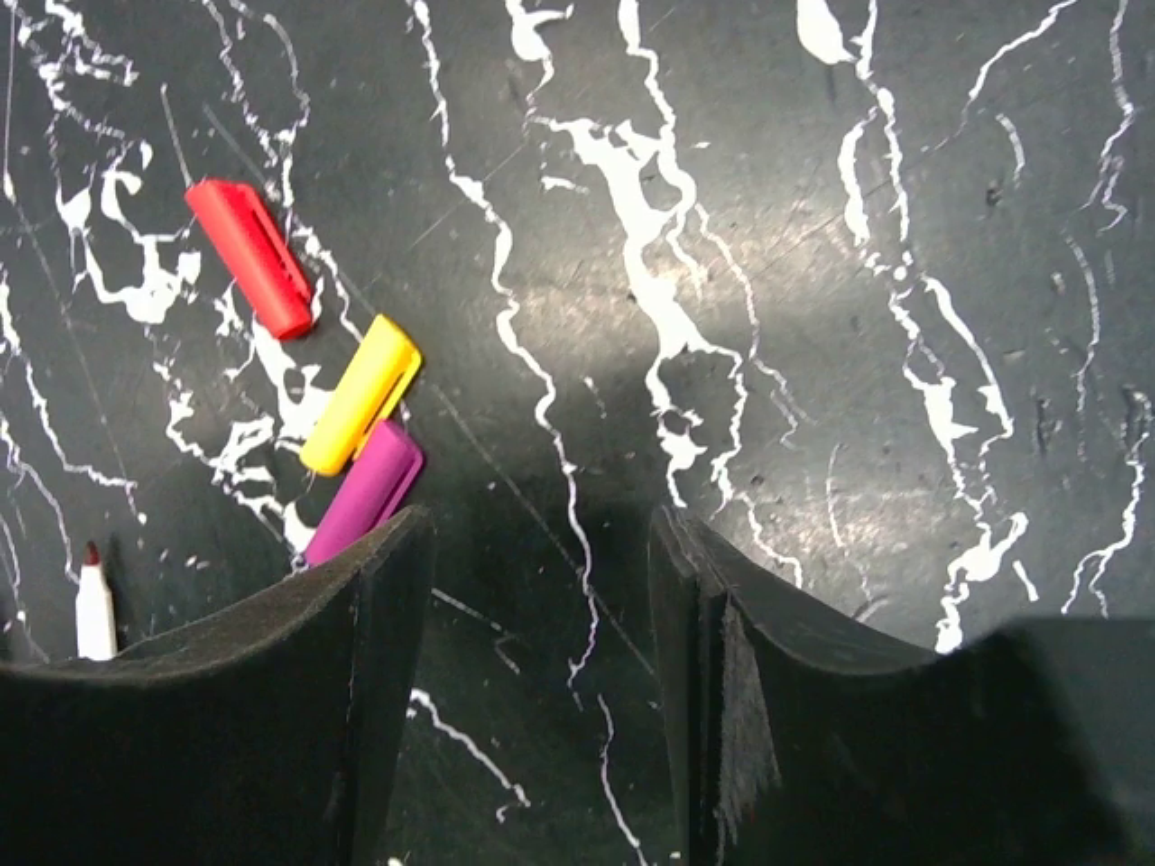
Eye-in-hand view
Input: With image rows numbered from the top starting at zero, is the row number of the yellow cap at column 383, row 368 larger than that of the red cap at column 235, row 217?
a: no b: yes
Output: b: yes
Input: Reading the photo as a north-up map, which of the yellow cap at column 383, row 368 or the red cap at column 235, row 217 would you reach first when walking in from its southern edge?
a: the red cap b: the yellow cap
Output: b: the yellow cap
